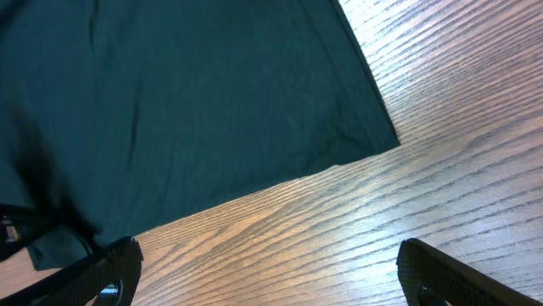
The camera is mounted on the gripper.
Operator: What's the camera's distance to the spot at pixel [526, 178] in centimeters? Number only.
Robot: 17.3
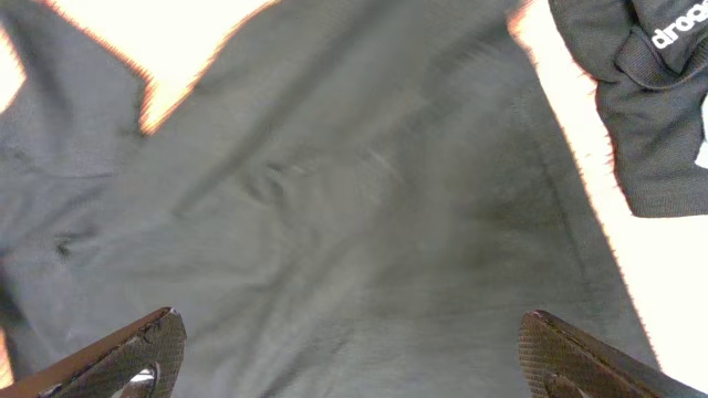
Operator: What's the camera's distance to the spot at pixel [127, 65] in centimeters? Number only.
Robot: 30.1
